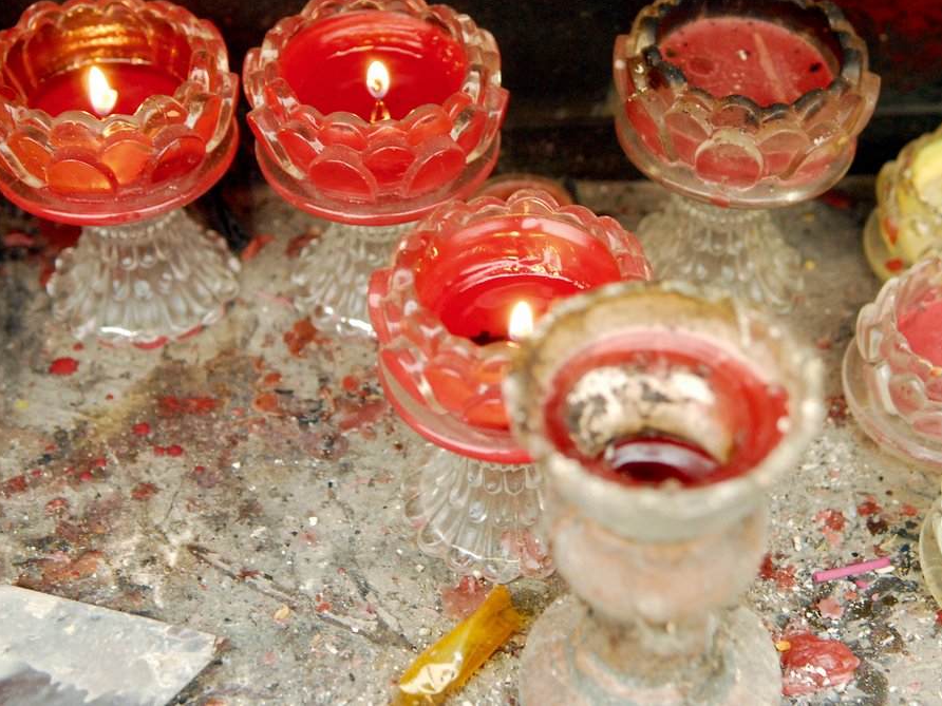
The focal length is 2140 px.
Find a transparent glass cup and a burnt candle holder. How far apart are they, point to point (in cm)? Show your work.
Transparent glass cup: at (116, 160), depth ≈ 56.2 cm
Burnt candle holder: at (658, 491), depth ≈ 44.0 cm
Gap in the image plane ≈ 15.4 cm
Depth gap = 56.2 - 44.0 = 12.2 cm
Straight-line distance = sqrt(gap in the image plane^2 + depth gap^2) = sqrt(15.4^2 + 12.2^2) = 19.6 cm
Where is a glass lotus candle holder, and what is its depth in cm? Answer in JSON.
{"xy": [475, 357], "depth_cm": 50.3}
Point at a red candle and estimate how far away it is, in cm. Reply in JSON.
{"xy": [508, 273], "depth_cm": 54.5}
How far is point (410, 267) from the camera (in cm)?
52.7
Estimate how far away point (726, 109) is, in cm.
56.2
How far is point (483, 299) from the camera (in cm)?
54.1
